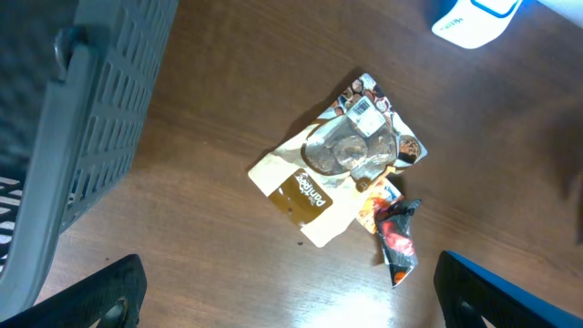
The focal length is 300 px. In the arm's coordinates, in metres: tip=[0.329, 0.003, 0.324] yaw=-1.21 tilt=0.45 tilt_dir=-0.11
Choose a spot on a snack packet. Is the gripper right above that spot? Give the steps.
Snack packet: pixel (357, 145)
Spot straight below the gripper: (241, 173)
Error right in the picture ≈ 0.163 m
Error up in the picture ≈ 0.041 m
Picture right, in the arm's axes = (cos(yaw), sin(yaw)) = (cos(-1.21), sin(-1.21)) = (0.353, -0.936)
Picture up, in the arm's axes = (-sin(yaw), cos(yaw)) = (0.936, 0.353)
Move = error right · picture right + error up · picture up = 0.163 · (0.353, -0.936) + 0.041 · (0.936, 0.353) = (0.096, -0.138) m
New position = tip + move = (0.329, 0.003) + (0.096, -0.138) = (0.425, -0.135) m
Length of the move = √(0.096² + (-0.138)²) = 0.168 m
Lined up (within 0.02 m)? 0.168 ≥ 0.02, so no
